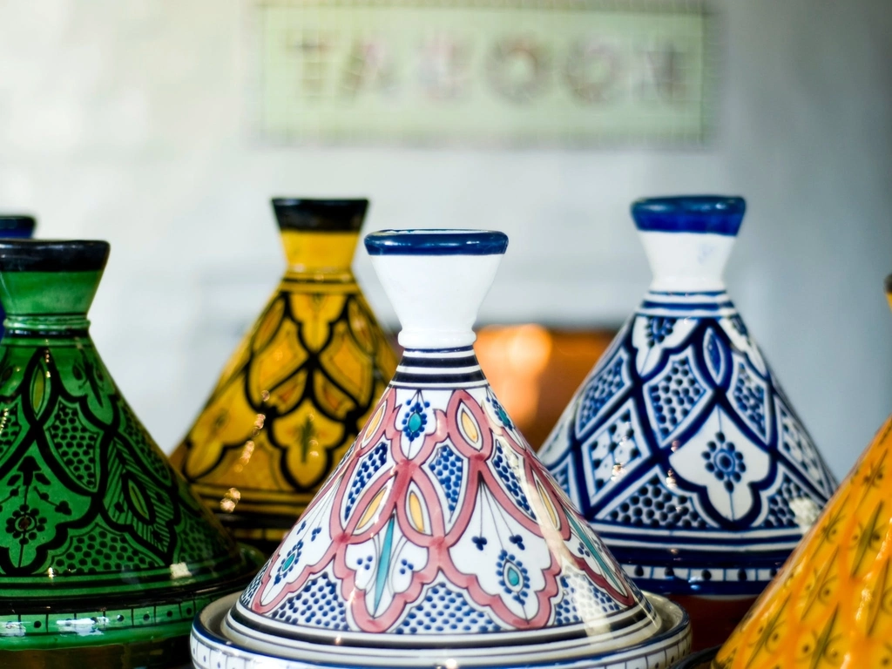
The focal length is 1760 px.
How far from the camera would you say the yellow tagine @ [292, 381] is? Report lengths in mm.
1080 mm
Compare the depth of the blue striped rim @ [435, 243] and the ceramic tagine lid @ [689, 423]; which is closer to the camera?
the blue striped rim
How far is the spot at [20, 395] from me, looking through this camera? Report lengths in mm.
892 mm
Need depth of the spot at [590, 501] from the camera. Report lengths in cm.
96.8 cm
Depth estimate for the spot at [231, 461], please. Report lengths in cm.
106.4 cm
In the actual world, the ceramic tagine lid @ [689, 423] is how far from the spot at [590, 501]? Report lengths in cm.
7.0 cm
